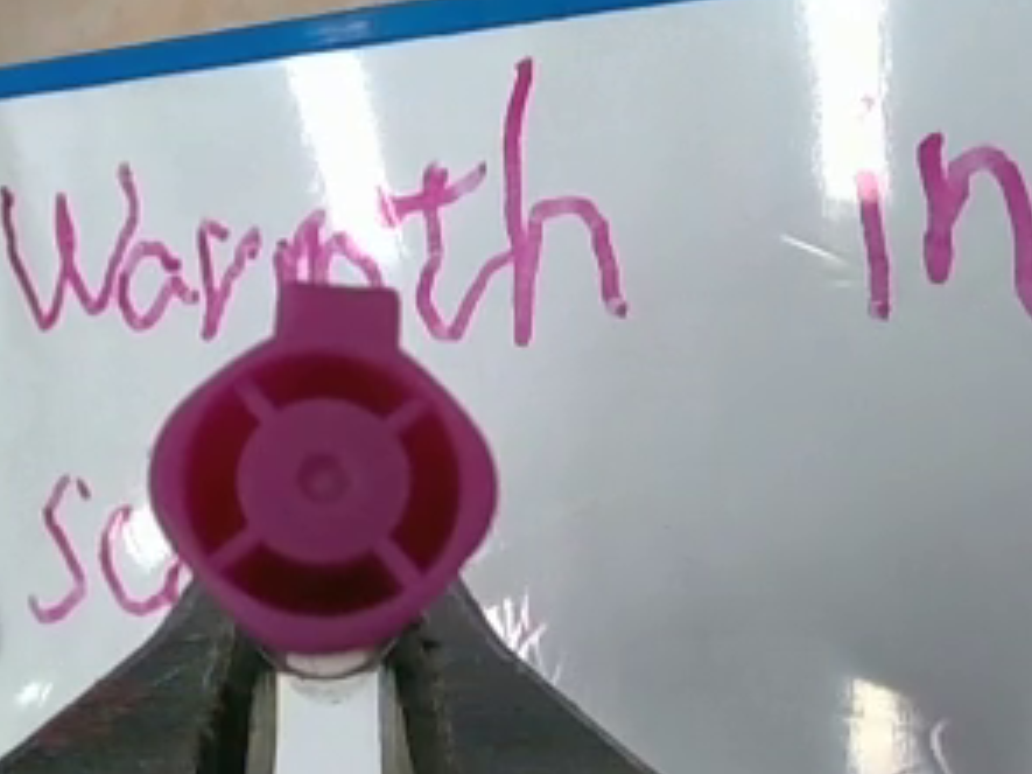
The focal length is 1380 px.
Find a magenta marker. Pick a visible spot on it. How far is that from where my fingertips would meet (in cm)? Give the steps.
Where the fingertips would meet: at (339, 556), depth ≈ 14.9 cm
Magenta marker: at (323, 488), depth ≈ 7.6 cm
Ahead = object depth - fingertip depth = 7.6 - 14.9 = -7.3 cm
Right of the fingertips ≈ 0.1 cm
Down from the fingertips ≈ -1.4 cm
Total distance = sqrt(ahead^2 + right^2 + down^2) = sqrt((-7.3)^2 + 0.1^2 + (-1.4)^2) = 7.4 cm
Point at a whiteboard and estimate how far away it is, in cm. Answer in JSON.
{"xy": [991, 453], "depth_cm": 16.3}
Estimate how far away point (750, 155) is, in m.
0.179
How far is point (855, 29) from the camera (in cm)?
17.2
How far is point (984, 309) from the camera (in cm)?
16.3
